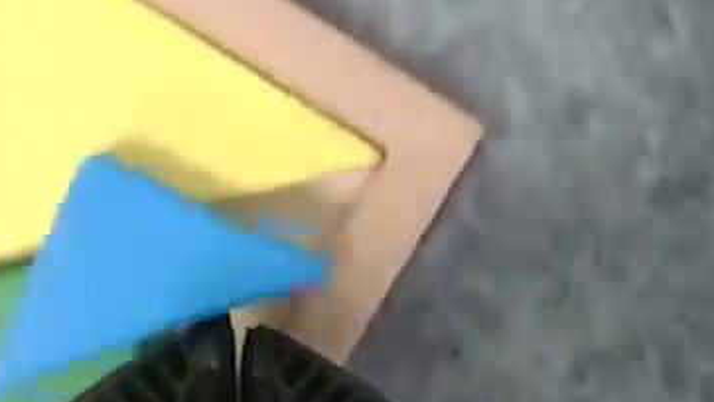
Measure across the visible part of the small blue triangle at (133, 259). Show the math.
True size ≈ 2.4 cm
Endpoints: (96, 156), (160, 332)
Size in the image = √((160 − 96)² + (332 − 156)²) = 187 px
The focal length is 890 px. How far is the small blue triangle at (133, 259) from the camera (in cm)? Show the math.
Distance from the camera = focal length × true size ÷ size in the image = 890 × 2.4 ÷ 187 = 11.4 cm
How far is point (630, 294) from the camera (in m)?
0.133
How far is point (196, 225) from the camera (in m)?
0.116
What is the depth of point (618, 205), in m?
0.132
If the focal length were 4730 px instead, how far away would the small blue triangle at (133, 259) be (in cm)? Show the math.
Distance from the camera = focal length × true size ÷ size in the image = 4730 × 2.4 ÷ 187 = 60.7 cm
